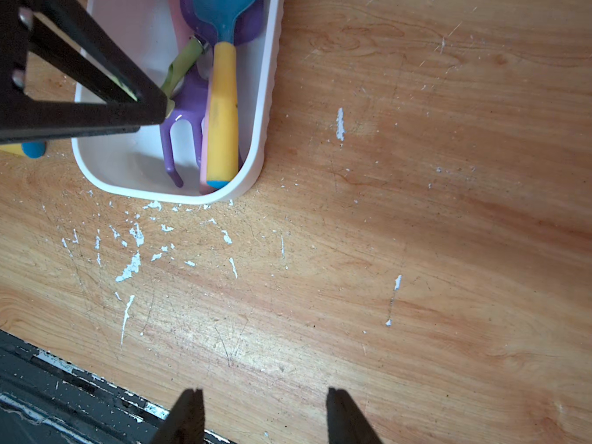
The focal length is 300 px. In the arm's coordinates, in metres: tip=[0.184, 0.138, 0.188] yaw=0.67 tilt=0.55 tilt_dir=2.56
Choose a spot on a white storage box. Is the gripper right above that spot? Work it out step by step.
White storage box: at (120, 161)
Where the gripper would land: (311, 313)
Gap right in the picture ≈ -0.184 m
Gap up in the picture ≈ 0.134 m
Picture right, in the arm's axes = (cos(yaw), sin(yaw)) = (cos(0.67), sin(0.67)) = (0.784, 0.621)
Picture up, in the arm's axes = (-sin(yaw), cos(yaw)) = (-0.621, 0.784)
Move = gap right · picture right + gap up · picture up = -0.184 · (0.784, 0.621) + 0.134 · (-0.621, 0.784) = (-0.227, -0.009) m
New position = tip + move = (0.184, 0.138) + (-0.227, -0.009) = (-0.043, 0.129) m
Length of the move = √((-0.227)² + (-0.009)²) = 0.227 m
Lined up (within 0.02 m)? 0.227 ≥ 0.02, so no
